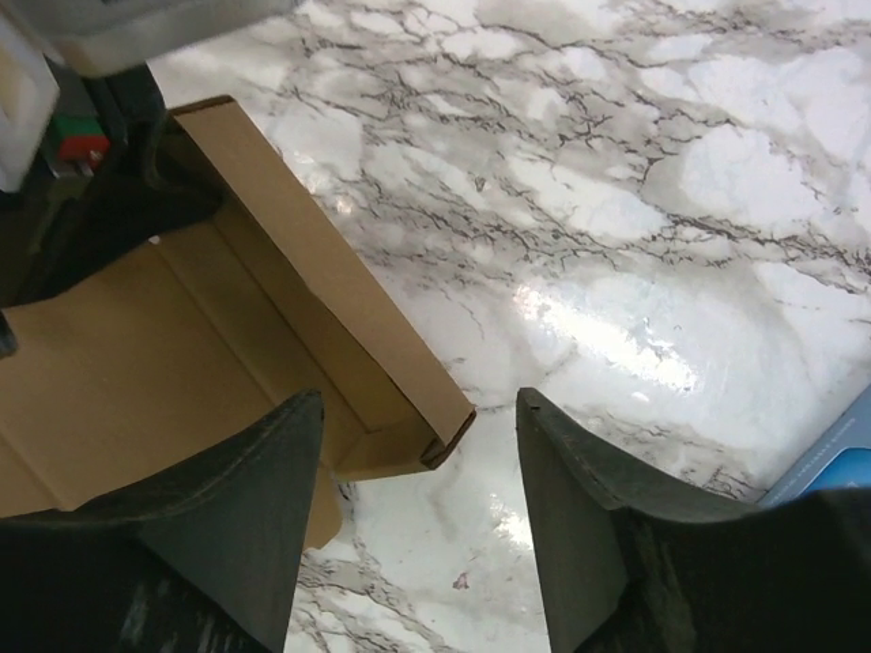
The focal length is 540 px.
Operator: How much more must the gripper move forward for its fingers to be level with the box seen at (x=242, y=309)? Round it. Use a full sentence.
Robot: To be level with the box seen at (x=242, y=309), the gripper must still advance 8 cm.
